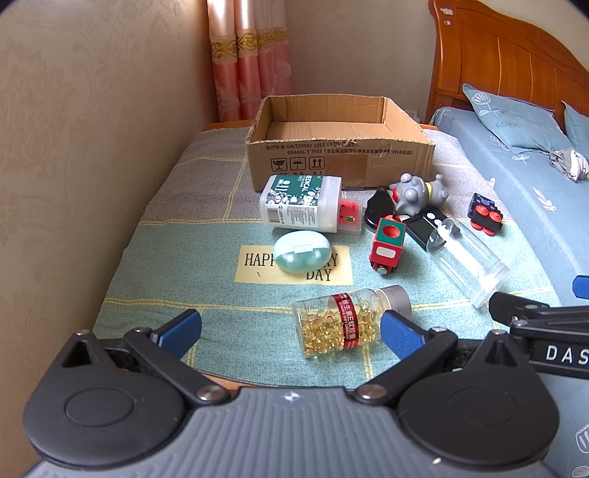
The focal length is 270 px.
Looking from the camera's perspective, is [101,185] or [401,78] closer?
[101,185]

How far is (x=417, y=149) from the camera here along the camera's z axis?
318 millimetres

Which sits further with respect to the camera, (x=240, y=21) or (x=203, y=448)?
(x=240, y=21)

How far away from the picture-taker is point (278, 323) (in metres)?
0.240

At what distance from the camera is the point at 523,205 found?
56.6 cm

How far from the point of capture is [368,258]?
0.945 feet

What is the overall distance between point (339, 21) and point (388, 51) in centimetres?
27.6

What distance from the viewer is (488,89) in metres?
0.918

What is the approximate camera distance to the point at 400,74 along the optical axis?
110.6cm

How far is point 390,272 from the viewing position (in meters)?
0.273

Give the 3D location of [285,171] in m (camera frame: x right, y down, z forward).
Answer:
(-0.009, -0.099, 0.347)

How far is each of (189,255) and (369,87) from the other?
1305mm

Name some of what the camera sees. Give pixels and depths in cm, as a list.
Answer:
- capsule bottle (349,321): 19.2 cm

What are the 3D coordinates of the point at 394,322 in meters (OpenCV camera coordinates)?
(0.049, 0.035, 0.120)

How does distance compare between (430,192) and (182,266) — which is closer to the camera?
(182,266)

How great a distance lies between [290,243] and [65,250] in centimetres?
25.0

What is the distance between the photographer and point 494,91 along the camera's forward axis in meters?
0.916

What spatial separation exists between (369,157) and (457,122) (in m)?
0.904
